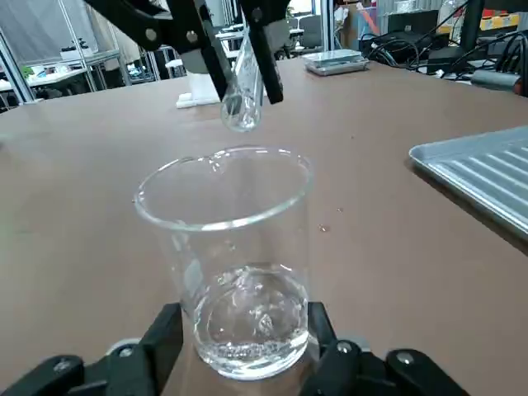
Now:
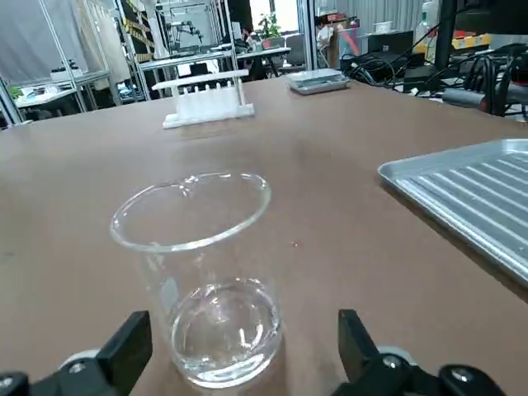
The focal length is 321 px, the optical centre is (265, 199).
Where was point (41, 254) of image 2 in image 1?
[55, 233]
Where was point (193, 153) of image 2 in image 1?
[208, 133]
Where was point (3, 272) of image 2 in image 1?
[18, 250]
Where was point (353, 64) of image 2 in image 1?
[373, 45]
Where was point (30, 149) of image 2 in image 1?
[42, 127]
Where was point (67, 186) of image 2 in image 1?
[80, 164]
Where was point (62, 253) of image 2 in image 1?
[76, 232]
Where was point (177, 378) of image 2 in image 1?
[202, 367]
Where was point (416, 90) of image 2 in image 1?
[441, 72]
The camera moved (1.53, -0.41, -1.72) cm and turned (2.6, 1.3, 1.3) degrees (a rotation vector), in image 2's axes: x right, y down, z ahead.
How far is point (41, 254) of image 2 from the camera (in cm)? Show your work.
Match in image 1: (55, 233)
Lens distortion: small
With the camera's turn undone = (55, 233) rotated by (-2.6, -1.3, -1.3) degrees = (44, 253)
Shift in x = 44 - 41 = 3 px, too small to triangulate
Depth ~ 32.4 cm
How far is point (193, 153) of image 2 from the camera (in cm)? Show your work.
Match in image 1: (208, 133)
Lens distortion: small
With the camera's turn undone = (208, 133) rotated by (-2.6, -1.3, -1.3) degrees = (200, 149)
Shift in x = 200 - 193 = 7 px, too small to triangulate
Depth ~ 56.0 cm
